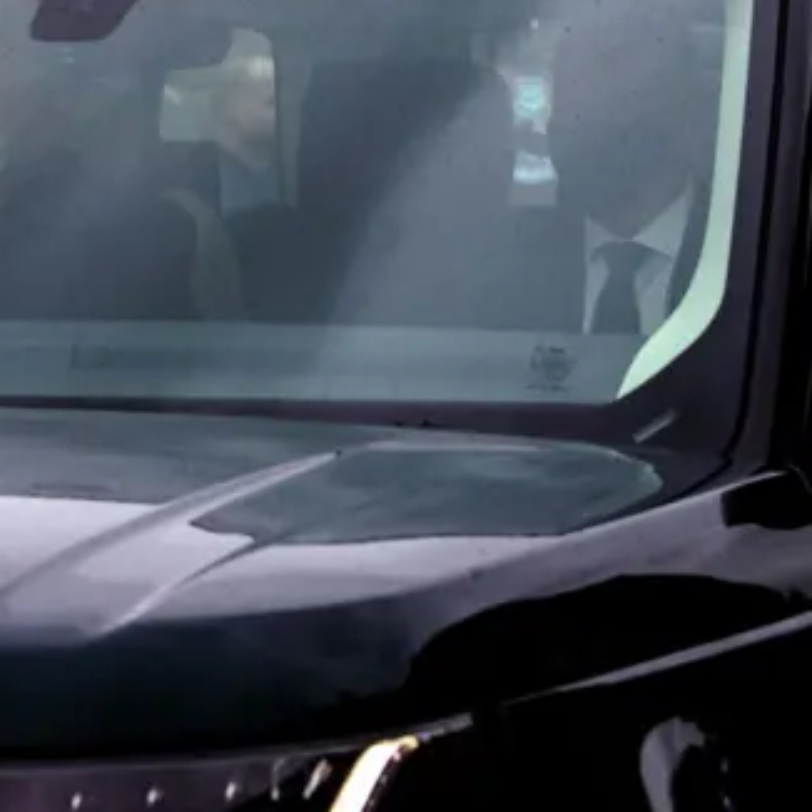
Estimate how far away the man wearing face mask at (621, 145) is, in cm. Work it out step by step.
Endpoints: (635, 0), (604, 333)
Physical size ≈ 28.8 cm
Size in pixels = sqrt((635 - 604)^2 + (333 - 0)^2) = 334 px
Focal length ≈ 9730 px
Distance from the camera = focal length * physical size / size in pixels = 9730 * 28.8 / 334 = 839.0 cm
